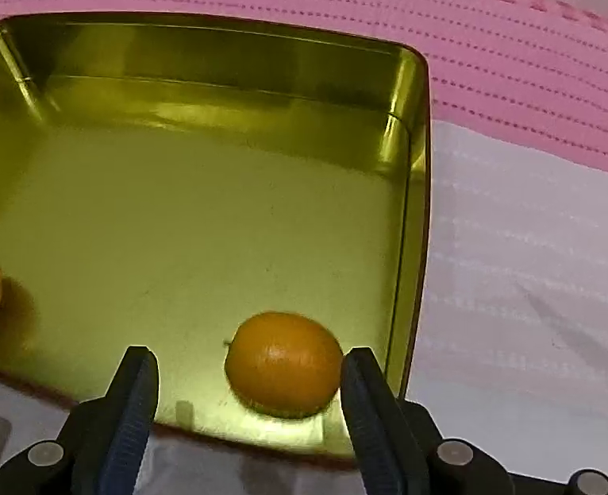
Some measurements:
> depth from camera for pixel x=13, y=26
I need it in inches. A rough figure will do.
9 inches
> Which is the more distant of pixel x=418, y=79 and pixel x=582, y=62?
pixel x=582, y=62
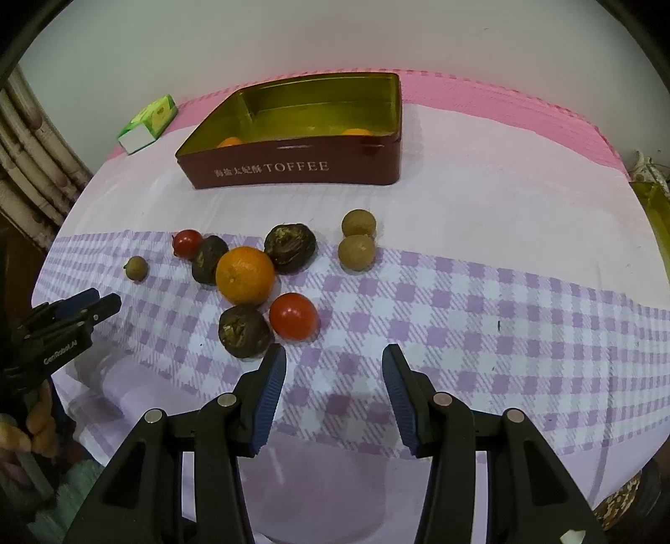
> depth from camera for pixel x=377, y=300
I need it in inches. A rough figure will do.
7 inches
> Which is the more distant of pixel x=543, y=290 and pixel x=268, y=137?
pixel x=268, y=137
